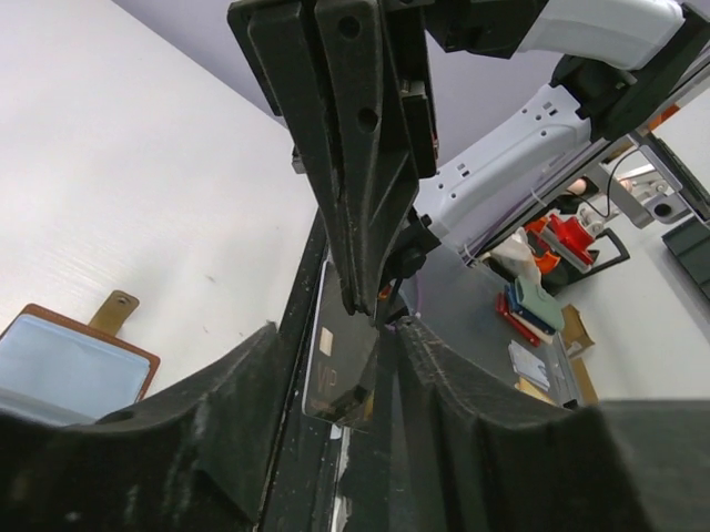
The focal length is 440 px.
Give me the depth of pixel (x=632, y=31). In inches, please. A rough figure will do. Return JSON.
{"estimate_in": 13}
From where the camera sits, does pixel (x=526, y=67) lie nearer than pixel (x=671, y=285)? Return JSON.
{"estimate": true}
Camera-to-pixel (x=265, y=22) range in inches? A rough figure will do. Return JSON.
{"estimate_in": 6}
